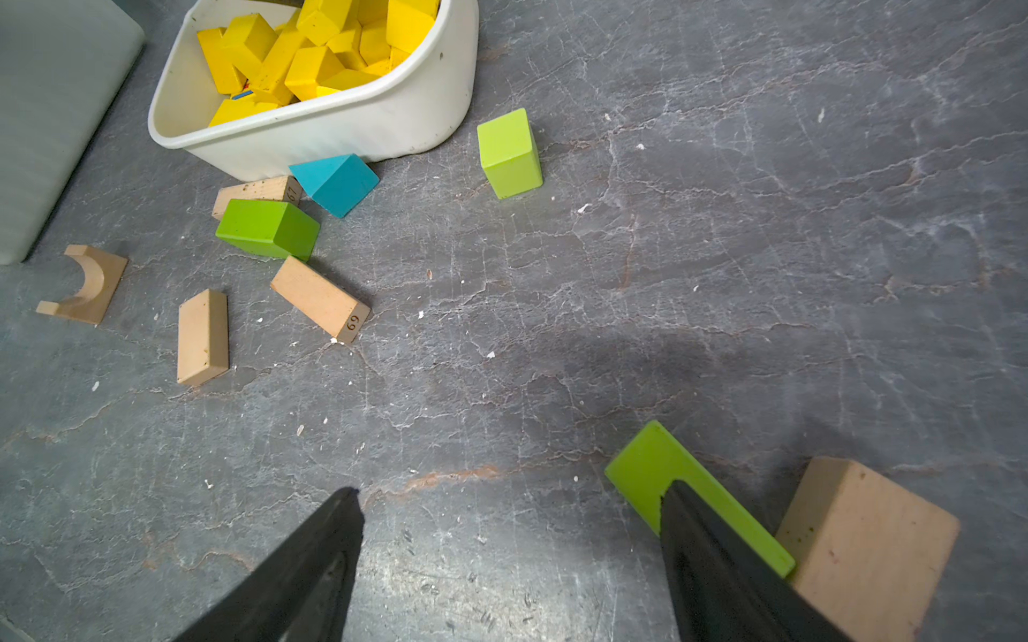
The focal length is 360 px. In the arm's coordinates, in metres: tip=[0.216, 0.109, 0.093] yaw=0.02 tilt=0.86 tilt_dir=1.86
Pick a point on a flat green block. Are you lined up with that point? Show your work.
Flat green block: at (651, 466)
Spot straight below the gripper: (560, 490)
Offset right in the image ≈ 0.040 m
Offset up in the image ≈ 0.011 m
Image right, in the arm's axes = (cos(yaw), sin(yaw)) = (cos(0.02), sin(0.02)) = (1.000, 0.020)
Image up, in the arm's axes = (-sin(yaw), cos(yaw)) = (-0.020, 1.000)
Move = offset right × image right + offset up × image up = 0.040 × (1.000, 0.020) + 0.011 × (-0.020, 1.000) = (0.040, 0.012) m
Target = tip + move = (0.216, 0.109) + (0.040, 0.012) = (0.256, 0.121) m
Length of the move = √(0.040² + 0.012²) = 0.042 m
Lined up (within 0.02 m)? 0.042 ≥ 0.02, so no
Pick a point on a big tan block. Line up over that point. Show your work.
Big tan block: at (868, 545)
Spot straight below the gripper: (560, 490)
Offset right in the image ≈ 0.102 m
Offset up in the image ≈ -0.010 m
Image right, in the arm's axes = (cos(yaw), sin(yaw)) = (cos(0.02), sin(0.02)) = (1.000, 0.020)
Image up, in the arm's axes = (-sin(yaw), cos(yaw)) = (-0.020, 1.000)
Move = offset right × image right + offset up × image up = 0.102 × (1.000, 0.020) + (-0.010) × (-0.020, 1.000) = (0.102, -0.008) m
Target = tip + move = (0.216, 0.109) + (0.102, -0.008) = (0.318, 0.101) m
Length of the move = √(0.102² + (-0.008)²) = 0.102 m
Lined up to begin with (within 0.02 m)? 0.102 ≥ 0.02, so no
